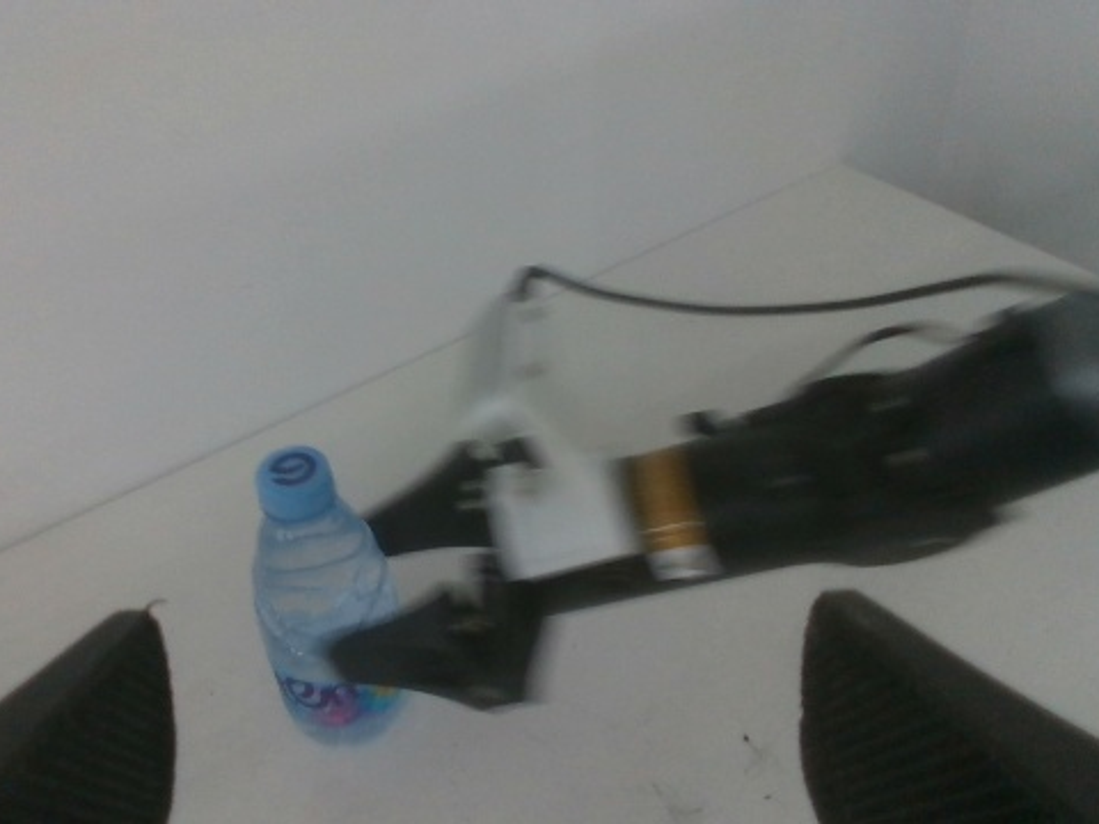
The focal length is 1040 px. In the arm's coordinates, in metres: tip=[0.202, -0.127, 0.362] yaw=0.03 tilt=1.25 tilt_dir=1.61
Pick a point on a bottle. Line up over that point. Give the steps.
Bottle: pixel (319, 600)
Going straight down, the gripper lands: below the image
Error right in the image ≈ -0.070 m
Error up in the image ≈ 0.214 m
Image right, in the arm's axes = (cos(yaw), sin(yaw)) = (cos(0.03), sin(0.03)) = (1.000, 0.030)
Image up, in the arm's axes = (-sin(yaw), cos(yaw)) = (-0.030, 1.000)
Move = error right × image right + error up × image up = -0.070 × (1.000, 0.030) + 0.214 × (-0.030, 1.000) = (-0.076, 0.212) m
New position = tip + move = (0.202, -0.127) + (-0.076, 0.212) = (0.126, 0.085) m
Length of the move = √((-0.076)² + 0.212²) = 0.225 m
Lined up before moving (within 0.02 m)? 0.225 ≥ 0.02, so no
